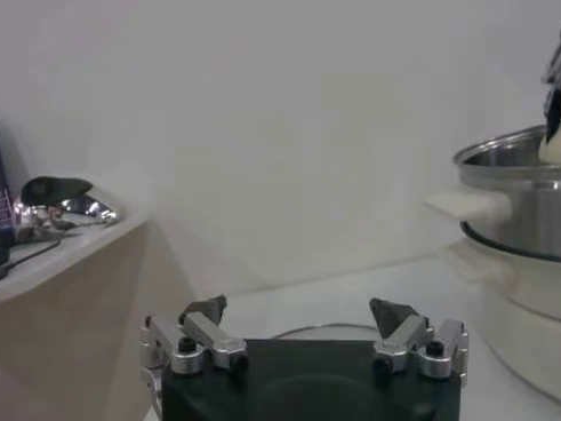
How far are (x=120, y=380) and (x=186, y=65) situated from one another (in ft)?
2.256

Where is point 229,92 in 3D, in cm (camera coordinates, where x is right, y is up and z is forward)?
(-9.3, 21.3, 68.1)

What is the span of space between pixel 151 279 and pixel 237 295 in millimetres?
182

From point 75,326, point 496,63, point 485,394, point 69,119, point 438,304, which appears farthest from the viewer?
point 75,326

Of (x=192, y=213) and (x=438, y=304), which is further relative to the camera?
(x=192, y=213)

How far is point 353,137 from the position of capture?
67.5 cm

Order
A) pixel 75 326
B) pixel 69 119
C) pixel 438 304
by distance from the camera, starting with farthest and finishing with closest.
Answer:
pixel 75 326
pixel 69 119
pixel 438 304

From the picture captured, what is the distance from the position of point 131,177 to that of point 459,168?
59.3cm

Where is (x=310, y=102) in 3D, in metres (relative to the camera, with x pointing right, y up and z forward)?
(0.053, 0.192, 0.670)

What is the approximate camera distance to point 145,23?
2.200 feet

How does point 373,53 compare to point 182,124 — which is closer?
point 373,53

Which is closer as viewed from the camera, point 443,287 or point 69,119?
point 443,287

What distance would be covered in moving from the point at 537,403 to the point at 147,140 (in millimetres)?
691

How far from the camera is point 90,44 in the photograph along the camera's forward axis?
0.688 metres

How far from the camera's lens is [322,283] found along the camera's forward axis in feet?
2.336

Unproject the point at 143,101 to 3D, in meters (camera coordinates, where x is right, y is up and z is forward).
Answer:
(-0.255, 0.202, 0.700)

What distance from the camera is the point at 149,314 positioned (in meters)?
0.797

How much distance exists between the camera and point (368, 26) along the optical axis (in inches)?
24.93

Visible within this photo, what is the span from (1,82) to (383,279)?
80.5cm

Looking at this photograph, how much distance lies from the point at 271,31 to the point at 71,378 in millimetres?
851

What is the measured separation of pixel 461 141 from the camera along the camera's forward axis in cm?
65.8

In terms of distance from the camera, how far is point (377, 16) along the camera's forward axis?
2.061ft

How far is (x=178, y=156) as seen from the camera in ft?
2.350
